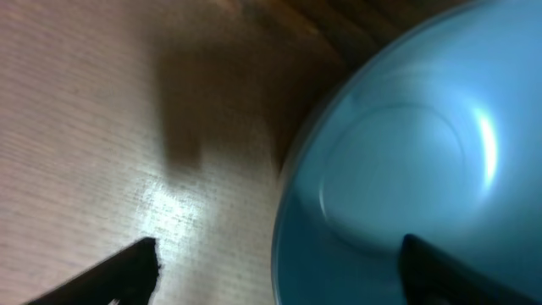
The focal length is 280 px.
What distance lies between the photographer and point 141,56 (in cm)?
12.5

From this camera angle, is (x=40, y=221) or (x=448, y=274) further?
(x=40, y=221)

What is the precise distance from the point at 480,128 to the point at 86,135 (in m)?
0.205

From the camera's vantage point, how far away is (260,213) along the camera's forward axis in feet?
0.502

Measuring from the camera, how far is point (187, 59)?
129 millimetres

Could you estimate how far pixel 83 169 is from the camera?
0.133m

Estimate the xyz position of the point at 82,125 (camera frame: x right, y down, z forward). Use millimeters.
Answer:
(-89, -13, 128)

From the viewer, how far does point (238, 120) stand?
14.0 cm

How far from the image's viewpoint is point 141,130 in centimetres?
13.3

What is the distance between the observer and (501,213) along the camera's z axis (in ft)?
0.520

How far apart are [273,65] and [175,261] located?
0.385 feet

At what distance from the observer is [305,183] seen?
5.66 inches

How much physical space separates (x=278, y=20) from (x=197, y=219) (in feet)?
0.358

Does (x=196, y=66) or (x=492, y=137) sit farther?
(x=492, y=137)

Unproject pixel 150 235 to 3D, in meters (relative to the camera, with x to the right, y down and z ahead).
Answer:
(-0.065, 0.044, 0.146)

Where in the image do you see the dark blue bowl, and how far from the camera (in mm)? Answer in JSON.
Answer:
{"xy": [423, 169], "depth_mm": 160}

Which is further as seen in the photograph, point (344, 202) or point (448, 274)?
point (344, 202)

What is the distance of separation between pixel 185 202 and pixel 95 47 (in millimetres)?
83
